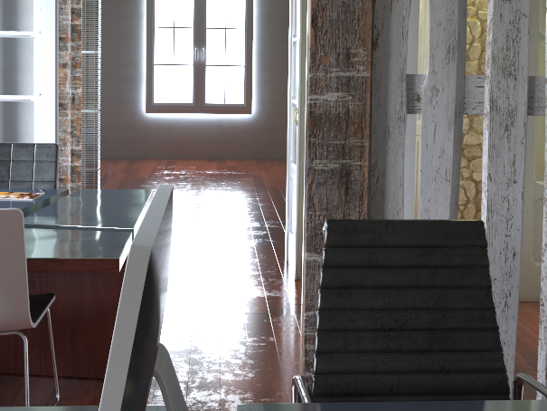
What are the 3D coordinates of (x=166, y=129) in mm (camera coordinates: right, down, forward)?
(-1602, -1146, 11964)

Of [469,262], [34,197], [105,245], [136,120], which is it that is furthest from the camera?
[136,120]

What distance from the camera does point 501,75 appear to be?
92.5 inches

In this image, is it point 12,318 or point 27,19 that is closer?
point 12,318

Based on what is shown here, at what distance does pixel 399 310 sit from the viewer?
206 cm

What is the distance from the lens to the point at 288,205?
19.1ft

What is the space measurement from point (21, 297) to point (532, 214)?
10.6 ft

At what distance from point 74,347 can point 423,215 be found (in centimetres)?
194

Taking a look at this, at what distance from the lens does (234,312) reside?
15.4 feet

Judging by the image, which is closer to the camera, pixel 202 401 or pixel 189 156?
pixel 202 401

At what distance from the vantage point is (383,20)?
2.29 m

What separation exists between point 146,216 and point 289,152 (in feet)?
15.6

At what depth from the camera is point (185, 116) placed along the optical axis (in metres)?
12.0

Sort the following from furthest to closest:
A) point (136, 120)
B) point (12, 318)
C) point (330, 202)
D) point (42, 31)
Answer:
1. point (136, 120)
2. point (42, 31)
3. point (12, 318)
4. point (330, 202)

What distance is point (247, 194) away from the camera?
8.86 metres

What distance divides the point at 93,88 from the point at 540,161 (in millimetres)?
4662

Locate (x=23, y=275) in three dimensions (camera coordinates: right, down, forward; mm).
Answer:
(-864, 240, 2814)

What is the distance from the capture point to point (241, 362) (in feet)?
12.9

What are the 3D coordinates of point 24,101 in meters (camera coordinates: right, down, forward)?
(-1.79, -0.74, 5.70)

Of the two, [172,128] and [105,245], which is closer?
[105,245]

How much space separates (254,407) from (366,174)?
35.1 inches

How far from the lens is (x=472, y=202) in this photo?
605cm

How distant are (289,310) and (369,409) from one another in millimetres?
3093
